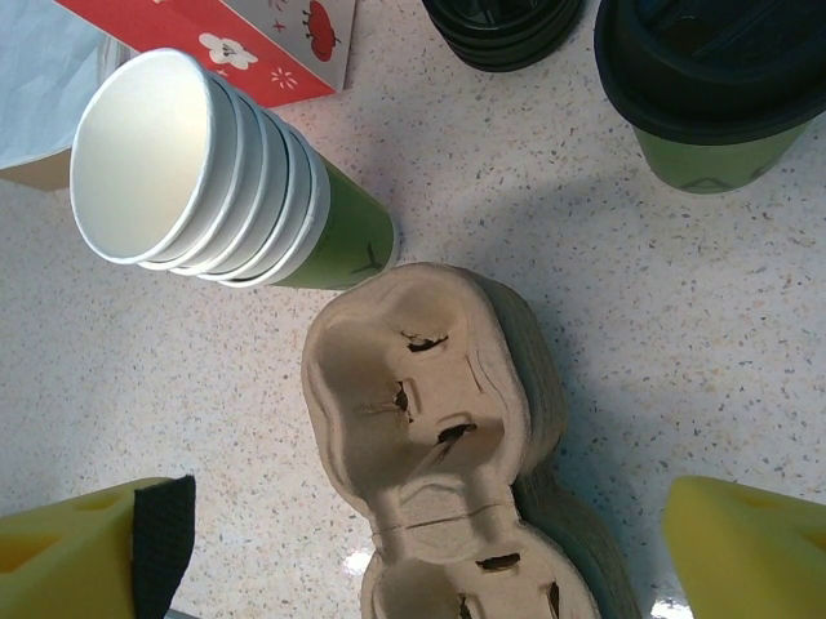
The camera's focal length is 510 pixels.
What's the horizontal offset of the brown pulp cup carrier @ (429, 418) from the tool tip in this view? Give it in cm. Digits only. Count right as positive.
0.5
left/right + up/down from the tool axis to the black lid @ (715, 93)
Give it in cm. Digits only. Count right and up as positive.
[9.2, 6.5]
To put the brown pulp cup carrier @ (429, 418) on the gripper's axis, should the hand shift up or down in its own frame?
down
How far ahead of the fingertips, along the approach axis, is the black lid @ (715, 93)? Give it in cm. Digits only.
10.3
